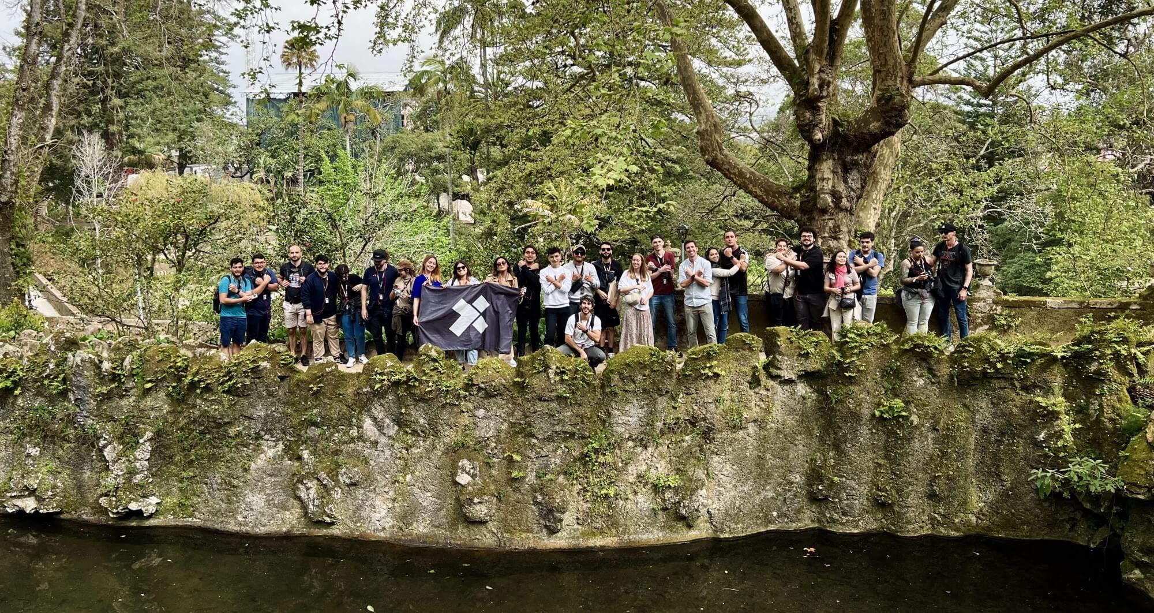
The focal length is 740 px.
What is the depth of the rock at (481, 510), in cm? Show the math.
Edges: (461, 508), (496, 508)
True size ≈ 36.9 cm
Size in pixels = 496 - 461 = 35 px
Distance = focal length * true size / size in pixels = 740 * 36.9 / 35 = 780.2 cm
